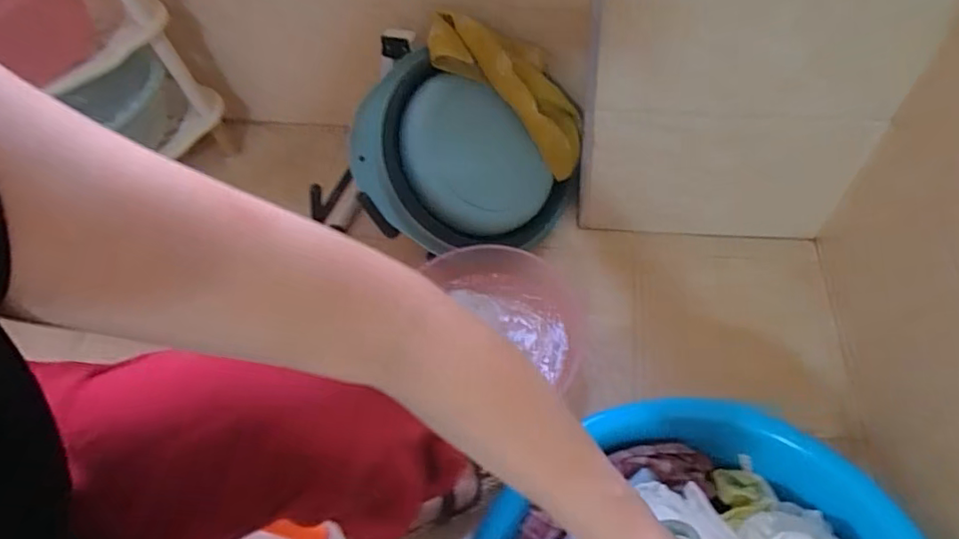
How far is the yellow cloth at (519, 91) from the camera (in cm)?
90.2
